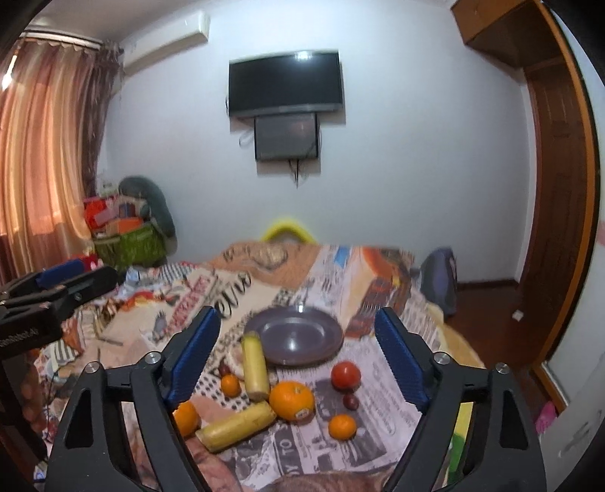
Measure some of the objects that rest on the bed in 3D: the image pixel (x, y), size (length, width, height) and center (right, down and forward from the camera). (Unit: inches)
orange fruit: [343, 427]; [1.3, 1.2, 0.9]; [2.1, 9.4, 9.2] in
orange fruit: [293, 401]; [2.3, 2.0, 1.7]; [-0.5, 8.5, 10.5] in
orange fruit: [230, 387]; [1.1, 1.0, 0.9]; [-4.2, 8.5, 11.6] in
red tomato: [345, 376]; [1.8, 1.2, 1.4]; [2.7, 8.0, 12.4] in

